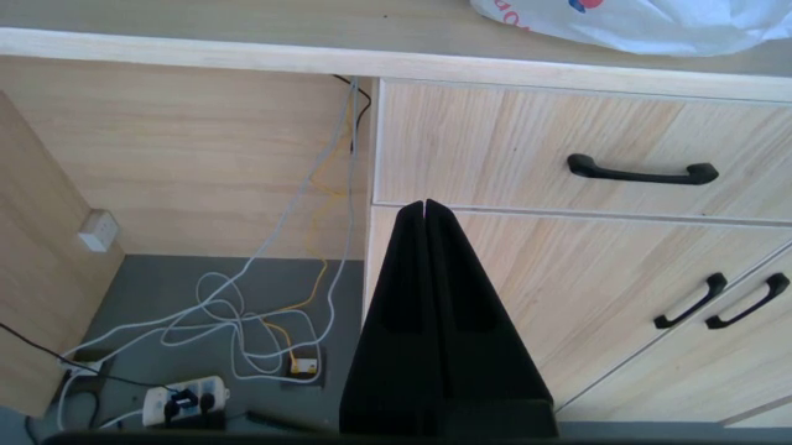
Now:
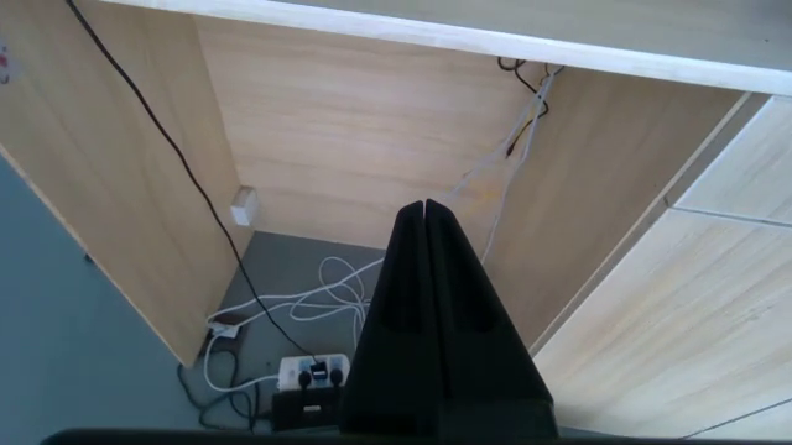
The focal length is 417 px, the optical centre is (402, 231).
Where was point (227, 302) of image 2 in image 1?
[88, 337]
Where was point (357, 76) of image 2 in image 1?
[166, 81]
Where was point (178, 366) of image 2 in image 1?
[25, 418]
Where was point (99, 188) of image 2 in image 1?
out of view
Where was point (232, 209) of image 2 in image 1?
[80, 236]
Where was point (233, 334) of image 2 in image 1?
[95, 371]
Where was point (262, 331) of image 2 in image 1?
[129, 364]
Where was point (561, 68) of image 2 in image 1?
hidden
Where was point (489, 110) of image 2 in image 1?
[319, 105]
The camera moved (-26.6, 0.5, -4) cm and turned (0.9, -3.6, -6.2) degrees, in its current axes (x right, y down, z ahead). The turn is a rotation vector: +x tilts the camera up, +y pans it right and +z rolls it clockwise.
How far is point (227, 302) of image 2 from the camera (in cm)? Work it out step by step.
In image 1: (88, 337)
Lens distortion: small
Corrected for the turn = (88, 337) rotated by (-0.9, 3.6, 6.2) degrees = (117, 307)
Disparity in x = 117 − 227 = -110 px
Pixels from centre = 117 − 402 = -285 px
Depth = (focal length × move right − pixels from centre × move ahead) / disparity = (417 × (-26.6) − (-285) × (-4)) / (-110) = (-11092.2 − 1140) / (-110) = -12232.2 / (-110) = 111.2 cm
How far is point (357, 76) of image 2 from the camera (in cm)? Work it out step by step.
In image 1: (166, 81)
Lens distortion: small
Corrected for the turn = (166, 81) rotated by (-0.9, 3.6, 6.2) degrees = (217, 71)
Disparity in x = 217 − 357 = -140 px
Pixels from centre = 217 − 402 = -185 px
Depth = (focal length × move right − pixels from centre × move ahead) / disparity = (417 × (-26.6) − (-185) × (-4)) / (-140) = (-11092.2 − 740) / (-140) = -11832.2 / (-140) = 84.5 cm
